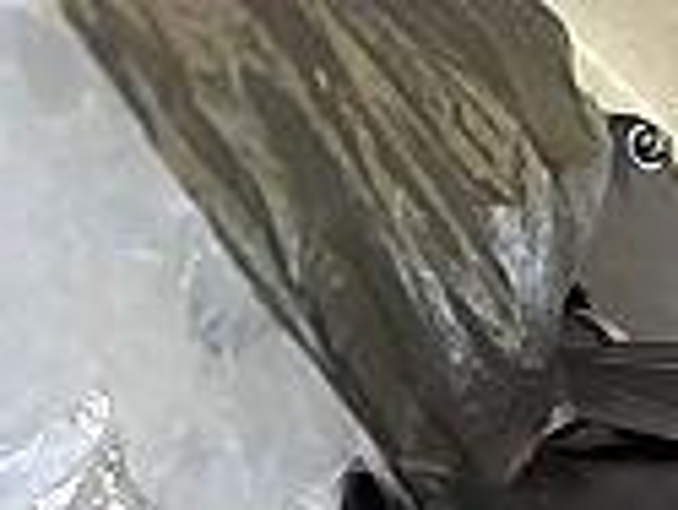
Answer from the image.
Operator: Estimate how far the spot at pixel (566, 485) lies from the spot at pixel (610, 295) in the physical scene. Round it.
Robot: About 38 centimetres apart.
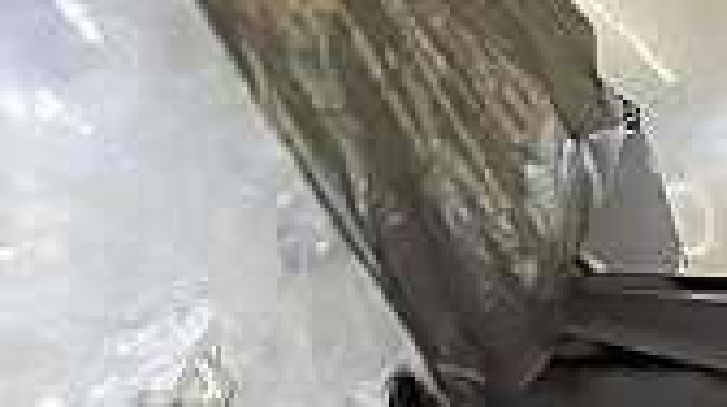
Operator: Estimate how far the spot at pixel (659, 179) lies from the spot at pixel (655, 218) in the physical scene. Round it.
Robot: About 7 centimetres apart.
